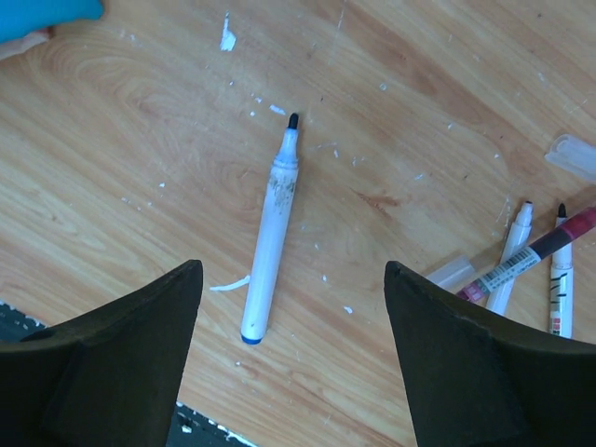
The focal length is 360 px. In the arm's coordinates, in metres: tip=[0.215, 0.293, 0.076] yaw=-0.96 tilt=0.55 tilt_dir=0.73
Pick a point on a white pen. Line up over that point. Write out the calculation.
White pen: pixel (520, 230)
Going straight down, the gripper lands at: (291, 226)
Offset right in the picture ≈ 0.122 m
Offset up in the picture ≈ 0.000 m
Picture right, in the arm's axes = (cos(yaw), sin(yaw)) = (cos(-0.96), sin(-0.96)) = (0.574, -0.819)
Picture up, in the arm's axes = (-sin(yaw), cos(yaw)) = (0.819, 0.574)
Move = offset right * picture right + offset up * picture up = 0.122 * (0.574, -0.819) + 0.000 * (0.819, 0.574) = (0.070, -0.100) m
Goal = tip + move = (0.215, 0.293) + (0.070, -0.100) = (0.285, 0.193) m
Distance to move = sqrt(0.070^2 + (-0.100)^2) = 0.122 m
Lined up before moving (within 0.02 m)? 0.122 >= 0.02, so no
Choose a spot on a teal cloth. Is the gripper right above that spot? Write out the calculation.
Teal cloth: pixel (21, 16)
Going straight down, the gripper lands at: (291, 226)
Offset right in the picture ≈ -0.116 m
Offset up in the picture ≈ 0.101 m
Picture right, in the arm's axes = (cos(yaw), sin(yaw)) = (cos(-0.96), sin(-0.96)) = (0.574, -0.819)
Picture up, in the arm's axes = (-sin(yaw), cos(yaw)) = (0.819, 0.574)
Move = offset right * picture right + offset up * picture up = -0.116 * (0.574, -0.819) + 0.101 * (0.819, 0.574) = (0.016, 0.153) m
Goal = tip + move = (0.215, 0.293) + (0.016, 0.153) = (0.231, 0.446) m
Distance to move = sqrt(0.016^2 + 0.153^2) = 0.154 m
Lined up (within 0.02 m)? 0.154 >= 0.02, so no
